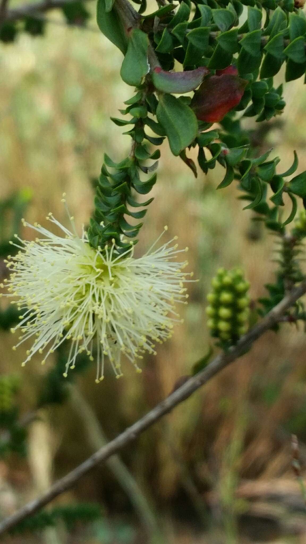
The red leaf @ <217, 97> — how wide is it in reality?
About 0.9cm
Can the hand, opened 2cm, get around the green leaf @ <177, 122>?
Yes
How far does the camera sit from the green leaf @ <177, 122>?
About 15.5cm
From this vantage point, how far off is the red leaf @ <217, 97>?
About 15.9cm
